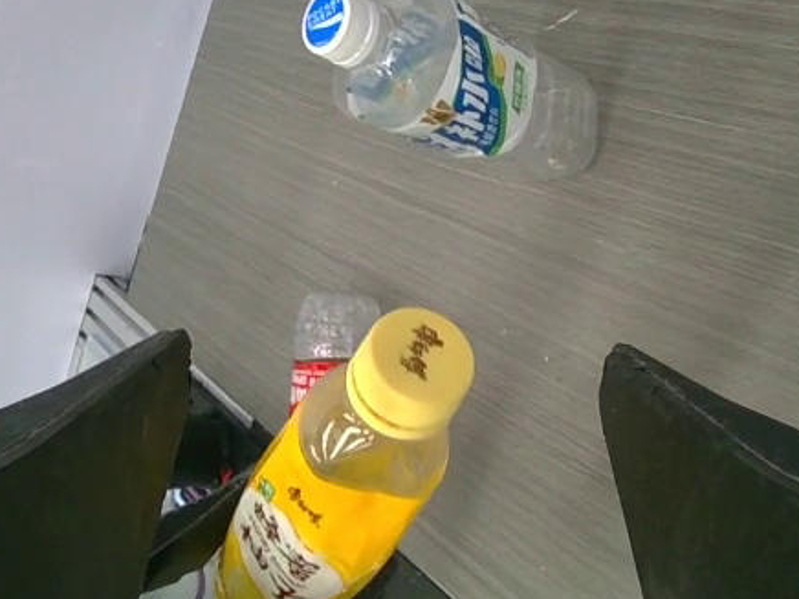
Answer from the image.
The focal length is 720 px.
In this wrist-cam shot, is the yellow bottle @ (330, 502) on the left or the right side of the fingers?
The yellow bottle @ (330, 502)? left.

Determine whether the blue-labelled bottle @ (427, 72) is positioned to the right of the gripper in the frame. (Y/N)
Y.

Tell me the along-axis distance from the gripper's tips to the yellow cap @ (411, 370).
15 millimeters from the fingertips.

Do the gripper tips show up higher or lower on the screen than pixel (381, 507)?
The gripper tips are higher in the picture.

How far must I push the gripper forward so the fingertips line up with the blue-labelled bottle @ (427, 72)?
190 millimeters or so.

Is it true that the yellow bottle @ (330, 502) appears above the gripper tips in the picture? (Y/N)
N.

